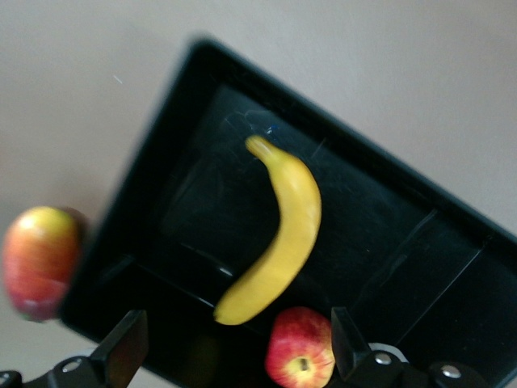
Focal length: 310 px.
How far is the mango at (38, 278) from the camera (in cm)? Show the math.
Real span ~ 11.2 cm
Endpoints: (33, 320), (48, 207)
Apparent span = sqrt((48 - 33)**2 + (320 - 207)**2) = 114 px
Distance from the camera = focal length * real span / apparent span = 310 * 11.2 / 114 = 30.5 cm
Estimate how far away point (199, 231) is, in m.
0.325
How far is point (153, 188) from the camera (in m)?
0.279
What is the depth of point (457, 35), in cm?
26.3
